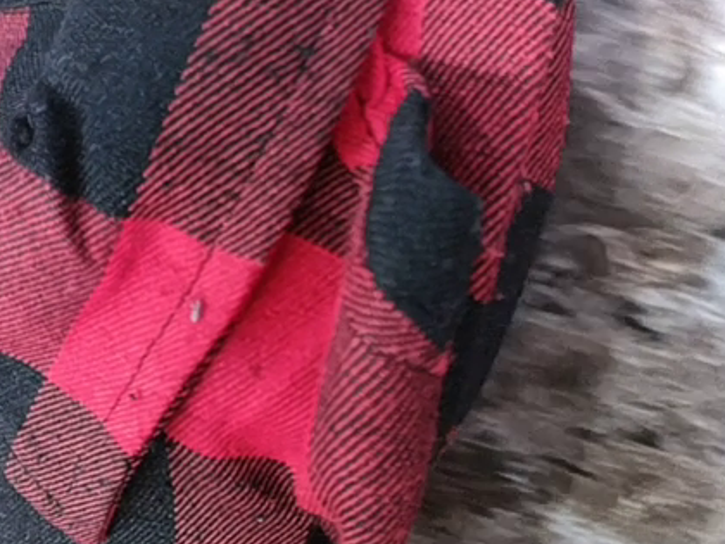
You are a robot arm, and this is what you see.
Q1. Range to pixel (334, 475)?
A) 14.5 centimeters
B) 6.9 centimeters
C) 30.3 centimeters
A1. B)

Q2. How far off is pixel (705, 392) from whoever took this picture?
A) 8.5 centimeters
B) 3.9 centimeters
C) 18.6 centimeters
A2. A)

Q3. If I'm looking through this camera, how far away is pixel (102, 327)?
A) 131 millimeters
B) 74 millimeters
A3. B)

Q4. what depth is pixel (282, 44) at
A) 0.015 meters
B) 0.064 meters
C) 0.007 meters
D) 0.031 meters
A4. B)

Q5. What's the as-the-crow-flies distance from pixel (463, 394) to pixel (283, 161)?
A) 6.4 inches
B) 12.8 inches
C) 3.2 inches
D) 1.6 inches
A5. D)

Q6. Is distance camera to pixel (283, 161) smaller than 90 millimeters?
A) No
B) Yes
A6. B)

